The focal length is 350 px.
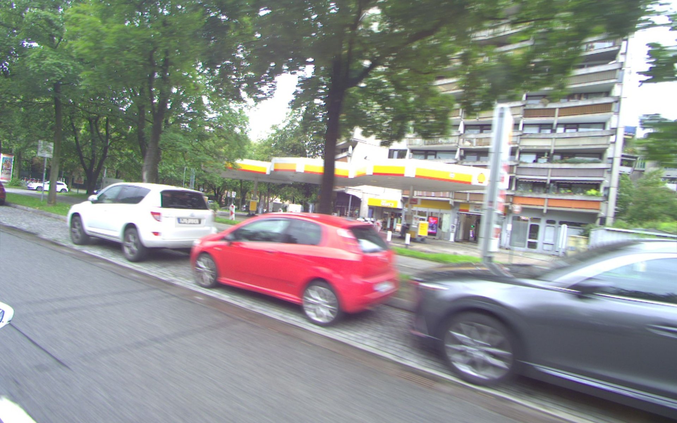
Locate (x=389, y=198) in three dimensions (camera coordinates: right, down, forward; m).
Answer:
(5.72, -2.56, 40.40)

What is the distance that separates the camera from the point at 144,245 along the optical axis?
732 centimetres

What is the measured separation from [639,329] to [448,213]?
36799 millimetres

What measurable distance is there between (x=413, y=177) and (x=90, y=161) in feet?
87.6

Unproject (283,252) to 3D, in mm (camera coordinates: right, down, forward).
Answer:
(-855, 457, 5248)

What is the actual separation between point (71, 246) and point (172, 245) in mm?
3250

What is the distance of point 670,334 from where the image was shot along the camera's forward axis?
9.55 ft

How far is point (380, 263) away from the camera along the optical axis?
5.12m

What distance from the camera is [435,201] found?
3908 centimetres

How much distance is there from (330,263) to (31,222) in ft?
40.4

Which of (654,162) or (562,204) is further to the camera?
(562,204)

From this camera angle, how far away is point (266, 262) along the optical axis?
5.40 m

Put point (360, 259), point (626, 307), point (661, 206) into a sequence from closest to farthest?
point (626, 307) < point (360, 259) < point (661, 206)

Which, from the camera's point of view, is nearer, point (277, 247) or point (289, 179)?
point (277, 247)

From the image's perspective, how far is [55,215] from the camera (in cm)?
1382

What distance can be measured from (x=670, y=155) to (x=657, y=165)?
301mm

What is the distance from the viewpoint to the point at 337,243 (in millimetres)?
4934

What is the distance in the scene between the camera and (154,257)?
8195mm

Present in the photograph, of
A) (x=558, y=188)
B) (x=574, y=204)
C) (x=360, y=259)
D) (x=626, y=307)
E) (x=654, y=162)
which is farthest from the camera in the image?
(x=558, y=188)

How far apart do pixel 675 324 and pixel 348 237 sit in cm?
348

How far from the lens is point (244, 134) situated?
2330cm

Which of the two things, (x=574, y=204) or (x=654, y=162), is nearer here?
(x=654, y=162)

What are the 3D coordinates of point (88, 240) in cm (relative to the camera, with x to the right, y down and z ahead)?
(-640, 48, 886)
